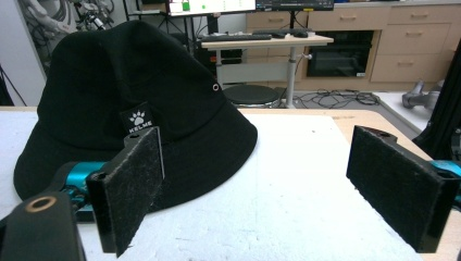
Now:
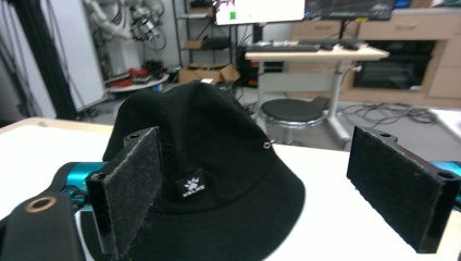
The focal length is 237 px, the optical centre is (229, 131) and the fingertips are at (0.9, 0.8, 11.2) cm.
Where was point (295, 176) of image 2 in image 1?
[246, 119]
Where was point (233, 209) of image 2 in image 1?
[184, 144]
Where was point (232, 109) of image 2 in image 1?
[176, 48]
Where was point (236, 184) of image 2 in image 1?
[186, 122]
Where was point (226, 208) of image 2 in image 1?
[177, 143]
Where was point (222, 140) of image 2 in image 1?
[169, 82]
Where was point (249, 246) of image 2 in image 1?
[202, 176]
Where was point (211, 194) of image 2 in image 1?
[159, 130]
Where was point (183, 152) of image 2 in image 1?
[125, 83]
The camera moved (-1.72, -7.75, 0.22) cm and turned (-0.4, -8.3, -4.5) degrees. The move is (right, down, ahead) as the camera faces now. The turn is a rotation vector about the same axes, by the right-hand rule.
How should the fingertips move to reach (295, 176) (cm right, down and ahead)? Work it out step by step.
Same point in image 1: (246, 119)
Lens distortion: small
Corrected for the turn = (246, 119) rotated by (0.4, 8.3, 4.5) degrees = (282, 120)
Disparity in y = 120 − 176 = -56 px
Pixels from centre = 120 − 131 = -11 px
Depth = (focal length × move down − pixels from centre × move ahead) ÷ disparity = (237 × (-7.75) − (-11) × 0.22) ÷ (-56) = (-1836.75 − (-2.42)) ÷ (-56) = -1834.33 ÷ (-56) = 32.8 cm
Right of the camera ≈ 9.1 cm
Down from the camera ≈ 6.4 cm
From the fingertips = (right, down, depth) − fingertips = (9.1, 6.4, 32.8) − (0.9, 0.8, 11.2) = (8.2, 5.6, 21.6) cm
Between the fingers? no
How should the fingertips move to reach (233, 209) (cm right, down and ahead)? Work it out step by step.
Same point in image 1: (184, 144)
Lens distortion: small
Corrected for the turn = (184, 144) rotated by (0.4, 8.3, 4.5) degrees = (218, 140)
Disparity in y = 140 − 209 = -69 px
Pixels from centre = 140 − 131 = 9 px
Depth = (focal length × move down − pixels from centre × move ahead) ÷ disparity = (237 × (-7.75) − 9 × 0.22) ÷ (-69) = (-1836.75 − 1.98) ÷ (-69) = -1838.73 ÷ (-69) = 26.6 cm
Right of the camera = (x − centre x) × depth ÷ focal length = (233 − 229) × 26.6 ÷ 237 = 0.4 cm
Down from the camera = (y − centre y) × depth ÷ focal length = (209 − 131) × 26.6 ÷ 237 = 8.8 cm
From the fingertips = (right, down, depth) − fingertips = (0.4, 8.8, 26.6) − (0.9, 0.8, 11.2) = (-0.5, 8.0, 15.4) cm
Between the fingers? no
